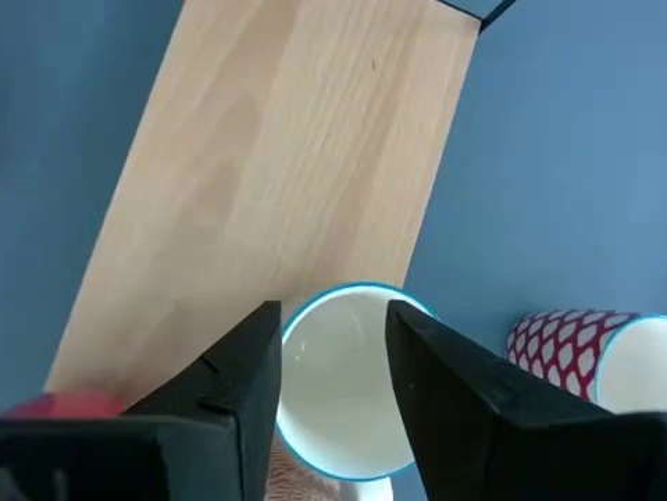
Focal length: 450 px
Tell me which of the spot at <498, 382> and the spot at <15, 183> is more distant from the lens. Tell me briefly.
=> The spot at <15, 183> is the more distant one.
How far into the scene is the spot at <263, 323>, counting from the camera? Tell me briefly.
=> Roughly 88 millimeters.
Range to the spot at <66, 169>? Tell me briefly.
=> Around 301 millimeters.
What's the distance to the spot at <257, 361> from the camera position? Tell me briefly.
=> 72 millimeters, roughly.
Answer this for the image: the spot at <456, 382> closer to the camera than the spot at <550, 66>? Reply YES or NO.
=> YES
What is the distance between the spot at <498, 382> and the spot at <550, 66>, measured point to point? Tell me briefly.
=> They're about 403 millimeters apart.
What is the distance between the spot at <66, 169> and the spot at <257, 361>, measured point to point? Tell me briefly.
=> They're about 299 millimeters apart.
